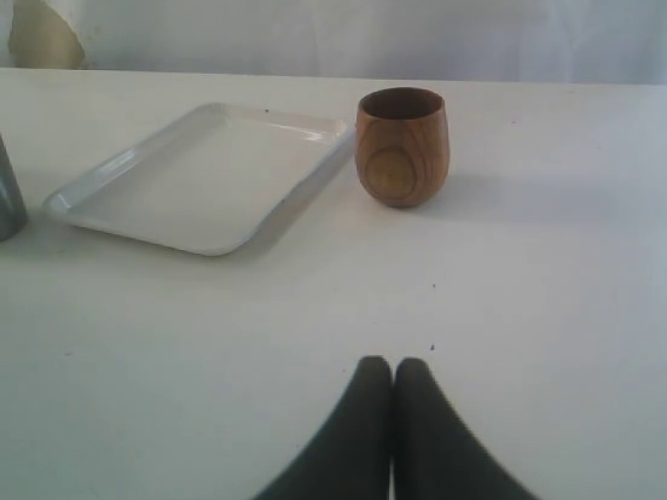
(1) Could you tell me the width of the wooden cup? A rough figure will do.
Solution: 3 inches
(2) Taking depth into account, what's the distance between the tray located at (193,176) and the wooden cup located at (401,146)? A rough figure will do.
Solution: 8 inches
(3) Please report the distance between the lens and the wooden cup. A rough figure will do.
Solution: 17 inches
